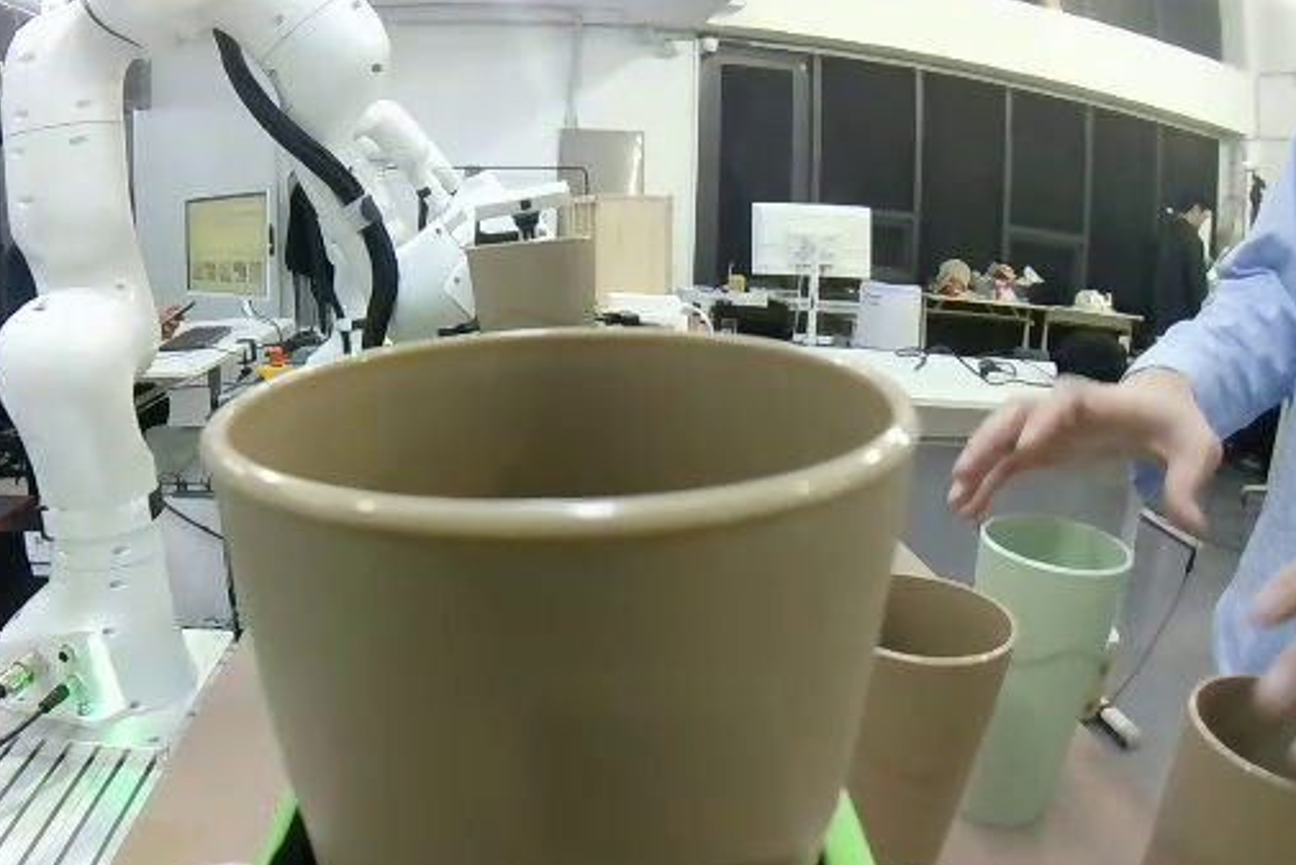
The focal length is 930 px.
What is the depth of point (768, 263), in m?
4.865
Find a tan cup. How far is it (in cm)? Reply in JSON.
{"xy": [571, 802], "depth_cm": 7.7}
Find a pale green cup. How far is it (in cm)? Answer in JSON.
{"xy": [1056, 571], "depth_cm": 38.0}
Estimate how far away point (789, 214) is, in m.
4.771
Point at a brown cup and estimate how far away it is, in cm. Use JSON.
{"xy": [920, 802], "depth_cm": 32.4}
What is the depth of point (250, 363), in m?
2.505
